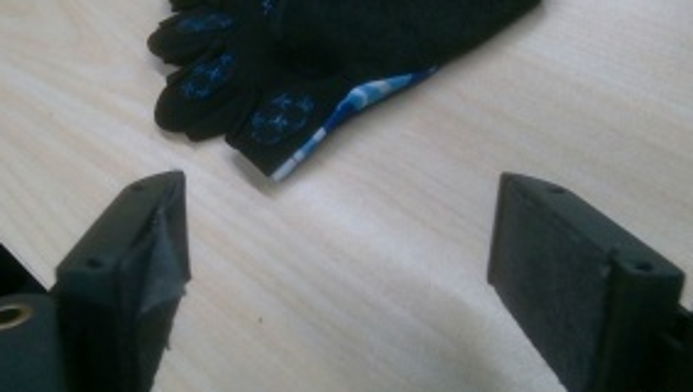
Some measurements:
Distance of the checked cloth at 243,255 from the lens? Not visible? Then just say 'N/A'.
N/A
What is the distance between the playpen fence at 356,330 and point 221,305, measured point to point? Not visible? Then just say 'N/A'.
N/A
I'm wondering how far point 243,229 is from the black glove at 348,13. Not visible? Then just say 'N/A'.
7.6 cm
